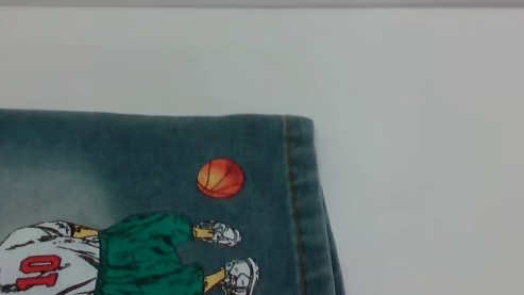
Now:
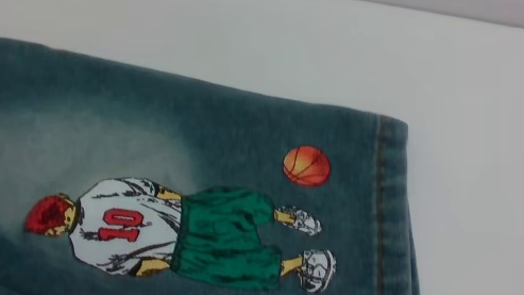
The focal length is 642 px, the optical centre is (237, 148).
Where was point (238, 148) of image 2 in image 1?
[151, 173]
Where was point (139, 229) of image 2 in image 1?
[58, 272]
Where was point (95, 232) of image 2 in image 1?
[12, 284]
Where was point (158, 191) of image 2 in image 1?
[74, 230]
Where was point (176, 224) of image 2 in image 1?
[96, 260]
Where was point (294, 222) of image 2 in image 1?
[214, 235]
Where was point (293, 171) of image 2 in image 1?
[208, 186]
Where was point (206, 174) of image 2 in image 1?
[121, 204]
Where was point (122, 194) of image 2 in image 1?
[38, 240]
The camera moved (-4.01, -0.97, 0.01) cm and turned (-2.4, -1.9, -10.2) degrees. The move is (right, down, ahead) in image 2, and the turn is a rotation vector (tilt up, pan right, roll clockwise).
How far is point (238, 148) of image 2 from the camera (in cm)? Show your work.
Match in image 1: (151, 173)
Lens distortion: small
With the camera's turn undone = (151, 173) rotated by (2.4, 1.9, 10.2) degrees = (172, 133)
Disparity in x = 172 − 238 = -66 px
Pixels from centre = 172 − 237 = -65 px
Depth = (focal length × move right − pixels from centre × move ahead) ÷ disparity = (642 × (-4.01) − (-65) × 0.01) ÷ (-66) = (-2574.42 − (-0.65)) ÷ (-66) = -2573.77 ÷ (-66) = 39.0 cm
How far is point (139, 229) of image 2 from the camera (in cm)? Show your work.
Match in image 1: (58, 272)
Lens distortion: small
With the camera's turn undone = (58, 272) rotated by (2.4, 1.9, 10.2) degrees = (65, 212)
Disparity in x = 65 − 139 = -74 px
Pixels from centre = 65 − 237 = -172 px
Depth = (focal length × move right − pixels from centre × move ahead) ÷ disparity = (642 × (-4.01) − (-172) × 0.01) ÷ (-74) = (-2574.42 − (-1.72)) ÷ (-74) = -2572.7 ÷ (-74) = 34.8 cm
